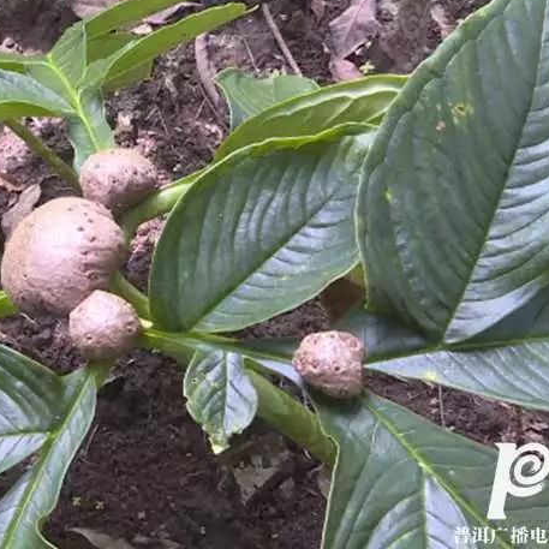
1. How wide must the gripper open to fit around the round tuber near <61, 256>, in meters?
~0.046 meters
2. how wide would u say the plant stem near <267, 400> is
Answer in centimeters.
~1.2 centimeters
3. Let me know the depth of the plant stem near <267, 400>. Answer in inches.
~21.4 inches
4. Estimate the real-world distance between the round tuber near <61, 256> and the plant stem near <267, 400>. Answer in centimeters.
~9.6 centimeters
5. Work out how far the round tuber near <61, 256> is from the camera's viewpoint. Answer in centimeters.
~51.3 centimeters
